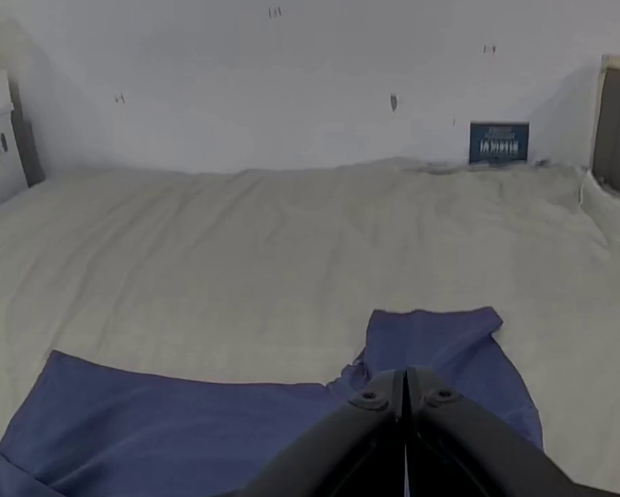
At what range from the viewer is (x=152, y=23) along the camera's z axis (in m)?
1.084

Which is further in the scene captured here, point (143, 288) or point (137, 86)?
point (137, 86)

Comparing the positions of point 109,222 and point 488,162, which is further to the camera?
point 488,162

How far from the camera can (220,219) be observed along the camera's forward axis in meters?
0.851

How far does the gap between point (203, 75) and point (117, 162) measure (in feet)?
1.768

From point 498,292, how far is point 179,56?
1.156 meters

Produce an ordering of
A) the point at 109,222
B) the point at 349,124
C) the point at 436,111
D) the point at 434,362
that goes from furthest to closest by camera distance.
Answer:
the point at 349,124 > the point at 436,111 > the point at 109,222 > the point at 434,362

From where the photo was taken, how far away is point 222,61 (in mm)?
1087

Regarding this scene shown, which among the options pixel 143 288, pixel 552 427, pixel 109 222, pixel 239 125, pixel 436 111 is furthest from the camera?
pixel 239 125

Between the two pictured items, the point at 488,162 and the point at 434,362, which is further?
the point at 488,162

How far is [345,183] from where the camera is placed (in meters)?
0.959

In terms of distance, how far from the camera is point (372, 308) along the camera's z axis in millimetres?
517

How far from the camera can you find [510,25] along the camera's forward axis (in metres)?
0.804

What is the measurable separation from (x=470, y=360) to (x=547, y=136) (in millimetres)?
858

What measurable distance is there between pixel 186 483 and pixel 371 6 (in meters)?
1.083

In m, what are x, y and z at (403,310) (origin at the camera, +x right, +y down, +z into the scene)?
(0.122, 0.084, 0.500)

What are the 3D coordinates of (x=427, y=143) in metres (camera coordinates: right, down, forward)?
(0.334, -0.305, 1.043)

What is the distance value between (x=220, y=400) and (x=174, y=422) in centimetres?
6.2

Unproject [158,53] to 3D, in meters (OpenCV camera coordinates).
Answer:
(-0.542, -0.618, 1.129)

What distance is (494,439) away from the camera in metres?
0.067

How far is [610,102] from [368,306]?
31.17 inches

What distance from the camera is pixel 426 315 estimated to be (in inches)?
18.67

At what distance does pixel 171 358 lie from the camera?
49.6cm
